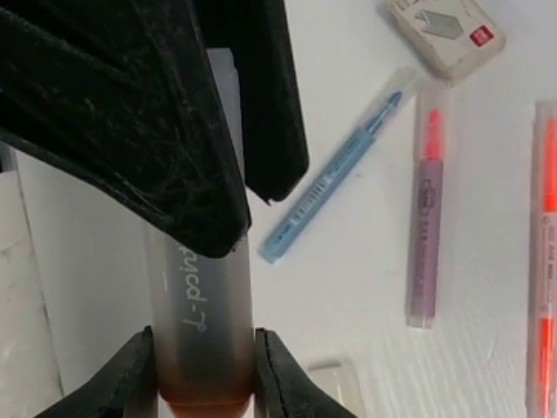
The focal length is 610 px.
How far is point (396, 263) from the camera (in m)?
0.30
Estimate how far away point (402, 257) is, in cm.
29.6
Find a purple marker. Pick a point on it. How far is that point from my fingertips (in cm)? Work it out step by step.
Where the fingertips would meet: at (207, 342), depth ≈ 14.9 cm
Purple marker: at (433, 99), depth ≈ 29.5 cm
Ahead = object depth − fingertip depth = 29.5 − 14.9 = 14.6 cm
Right of the fingertips ≈ 10.4 cm
Down from the fingertips ≈ -10.0 cm
Straight-line distance = √(ahead² + right² + down²) = √(14.6² + 10.4² + (-10.0)²) = 20.5 cm
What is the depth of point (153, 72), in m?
0.10
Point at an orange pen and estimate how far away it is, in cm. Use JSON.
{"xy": [542, 381], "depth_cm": 27.1}
